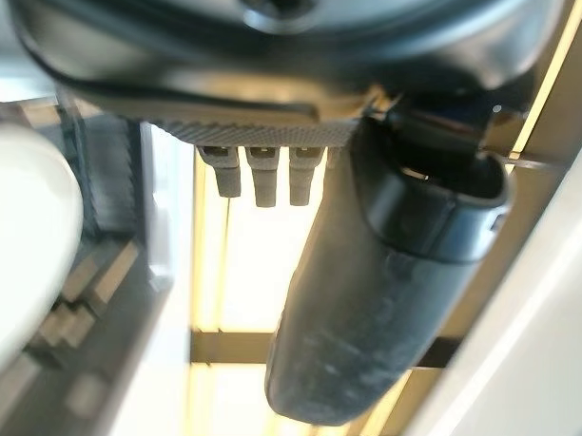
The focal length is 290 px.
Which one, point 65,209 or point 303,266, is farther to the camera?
point 65,209

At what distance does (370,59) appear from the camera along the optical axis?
0.150 feet

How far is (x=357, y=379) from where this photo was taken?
0.224ft

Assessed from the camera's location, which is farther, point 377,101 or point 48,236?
point 48,236

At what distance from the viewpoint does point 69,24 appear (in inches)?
1.77

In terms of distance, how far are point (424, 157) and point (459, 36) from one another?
0.02 m

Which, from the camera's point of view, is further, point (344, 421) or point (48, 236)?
point (48, 236)

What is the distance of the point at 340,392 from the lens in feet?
0.24

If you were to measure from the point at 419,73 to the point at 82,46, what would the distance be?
0.05 metres

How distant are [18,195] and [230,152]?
204 millimetres

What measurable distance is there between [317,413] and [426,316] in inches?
1.81

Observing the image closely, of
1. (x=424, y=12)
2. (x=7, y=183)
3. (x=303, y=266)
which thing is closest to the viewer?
(x=424, y=12)

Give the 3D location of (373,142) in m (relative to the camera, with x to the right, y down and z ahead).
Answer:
(0.015, -0.013, 0.052)

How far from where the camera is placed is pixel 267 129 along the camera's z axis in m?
0.09

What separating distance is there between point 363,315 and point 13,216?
275 mm

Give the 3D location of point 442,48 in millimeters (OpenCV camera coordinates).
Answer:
(22, -25, 43)

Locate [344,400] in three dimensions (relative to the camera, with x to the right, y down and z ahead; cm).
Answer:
(1.4, 4.8, 7.4)

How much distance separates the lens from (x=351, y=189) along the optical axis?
0.05 m

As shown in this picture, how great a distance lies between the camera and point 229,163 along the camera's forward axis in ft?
0.42

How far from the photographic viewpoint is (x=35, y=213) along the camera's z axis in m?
0.24

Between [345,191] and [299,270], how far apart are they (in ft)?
0.08

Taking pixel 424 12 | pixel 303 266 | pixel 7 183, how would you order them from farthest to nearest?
pixel 7 183
pixel 303 266
pixel 424 12

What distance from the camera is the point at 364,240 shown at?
0.05 m
